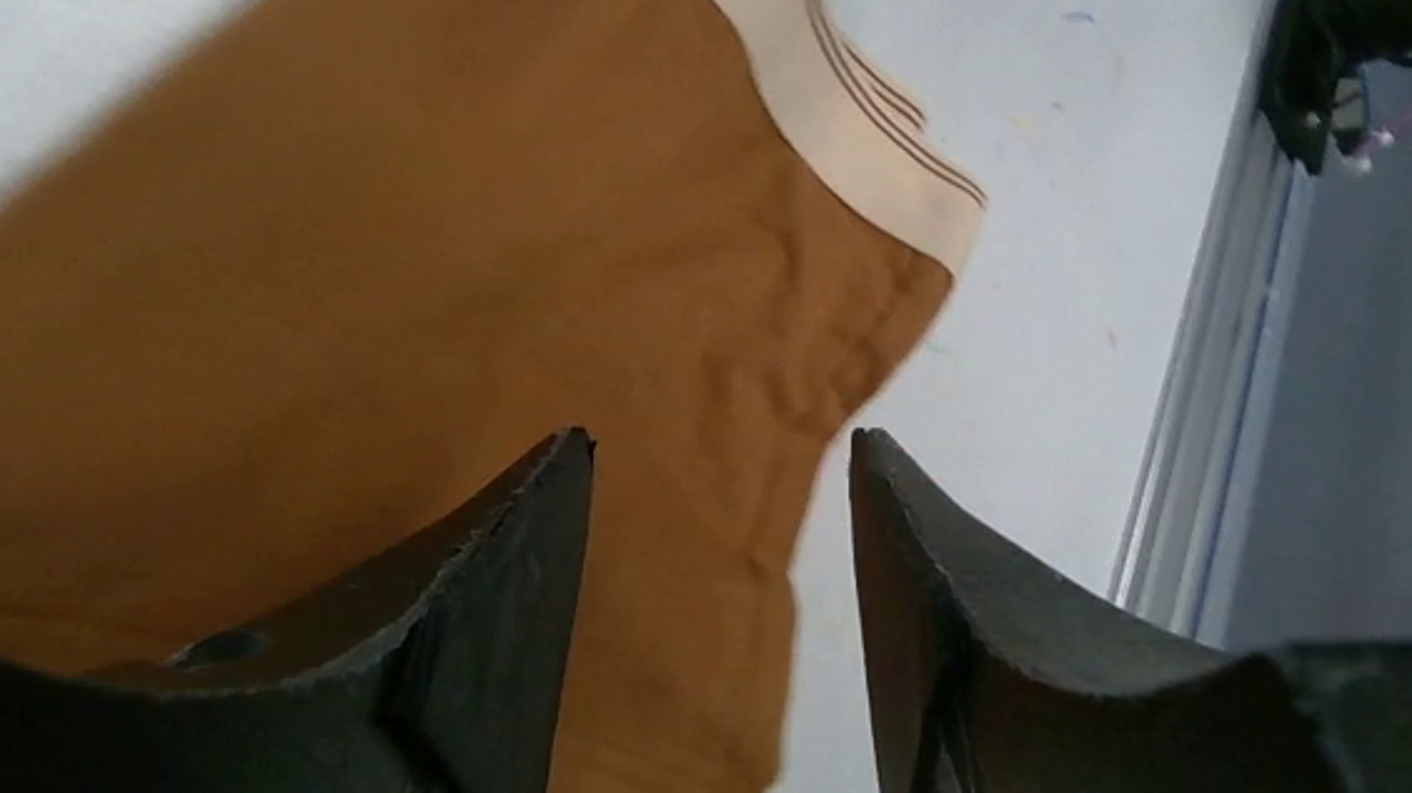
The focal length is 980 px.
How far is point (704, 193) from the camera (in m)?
0.240
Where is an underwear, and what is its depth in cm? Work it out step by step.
Position in the image: (542, 158)
Endpoints: (108, 116), (870, 394)
Size in the image = sqrt((870 - 108)**2 + (394 - 116)**2) = 811 px
Actual size ~ 18.9 cm
Depth = focal length * actual size / size in the image = 980 * 18.9 / 811 = 22.8 cm
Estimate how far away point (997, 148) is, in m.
0.347
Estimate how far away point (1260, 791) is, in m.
0.038
